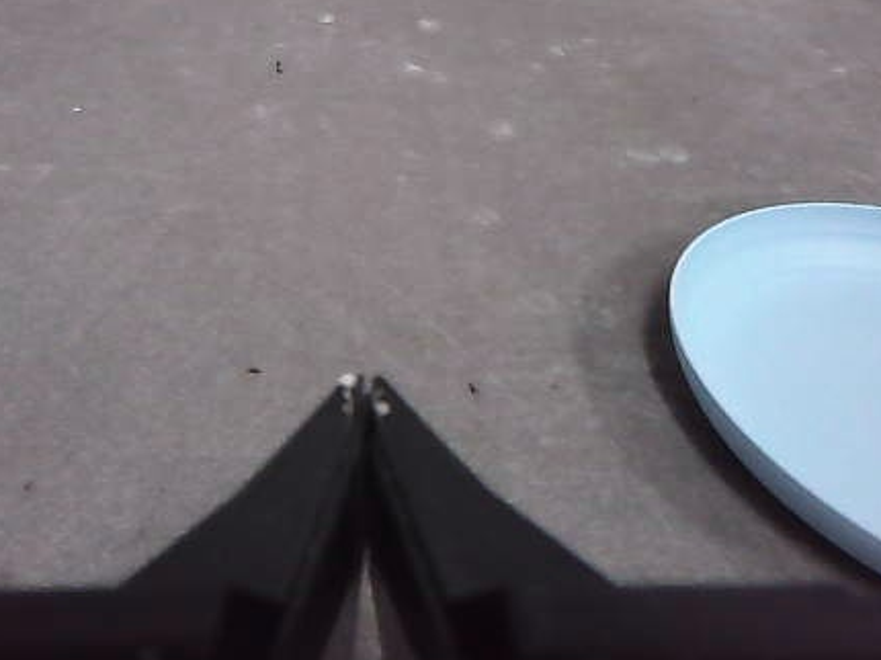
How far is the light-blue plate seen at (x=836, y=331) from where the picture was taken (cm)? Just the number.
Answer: 35.1
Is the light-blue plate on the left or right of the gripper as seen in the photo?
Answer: right
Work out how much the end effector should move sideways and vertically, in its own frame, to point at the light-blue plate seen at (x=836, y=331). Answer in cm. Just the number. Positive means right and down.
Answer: (17.8, 9.0)
